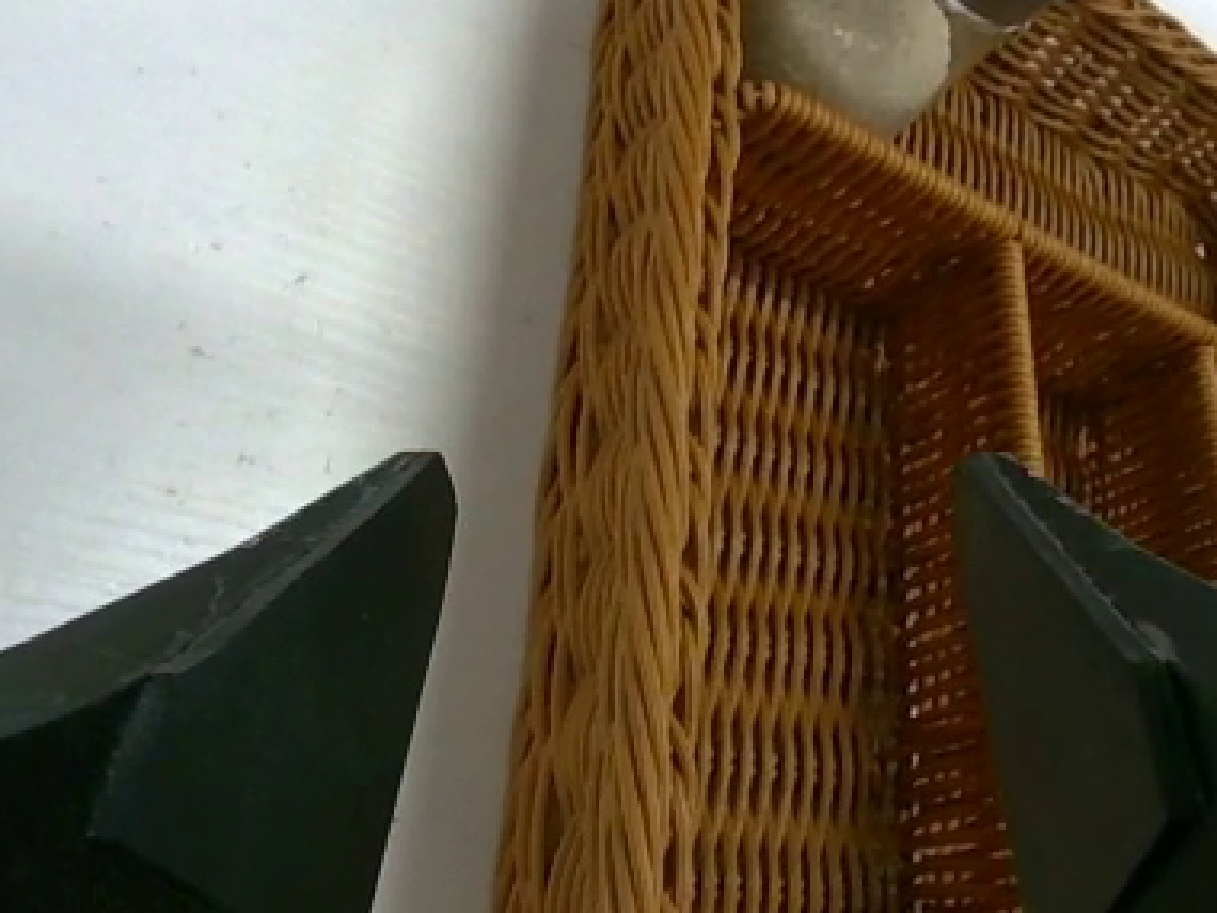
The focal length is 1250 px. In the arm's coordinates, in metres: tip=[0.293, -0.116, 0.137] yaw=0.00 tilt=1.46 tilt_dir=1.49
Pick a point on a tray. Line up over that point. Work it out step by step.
Tray: at (1093, 277)
Where the gripper would land: (315, 700)
Offset right in the image ≈ 0.169 m
Offset up in the image ≈ 0.130 m
Image right, in the arm's axes = (cos(yaw), sin(yaw)) = (cos(0.00), sin(0.00)) = (1.000, 0.000)
Image up, in the arm's axes = (-sin(yaw), cos(yaw)) = (0.000, 1.000)
Move = offset right × image right + offset up × image up = 0.169 × (1.000, 0.000) + 0.130 × (0.000, 1.000) = (0.169, 0.130) m
Goal = tip + move = (0.293, -0.116) + (0.169, 0.130) = (0.462, 0.014) m
Length of the move = √(0.169² + 0.130²) = 0.213 m
Lined up already (within 0.02 m)? 0.213 ≥ 0.02, so no
